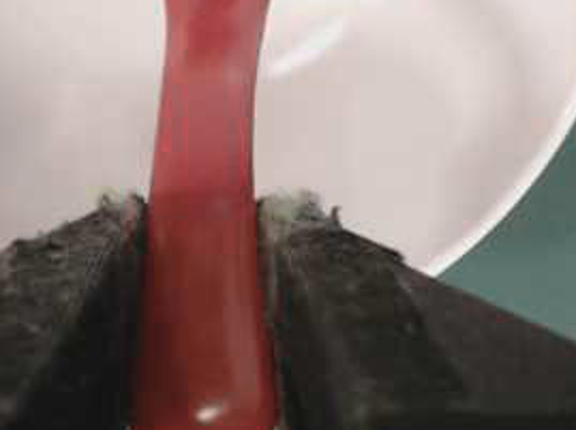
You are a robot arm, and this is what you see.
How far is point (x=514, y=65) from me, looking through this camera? 0.203 meters
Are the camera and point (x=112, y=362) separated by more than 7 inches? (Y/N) N
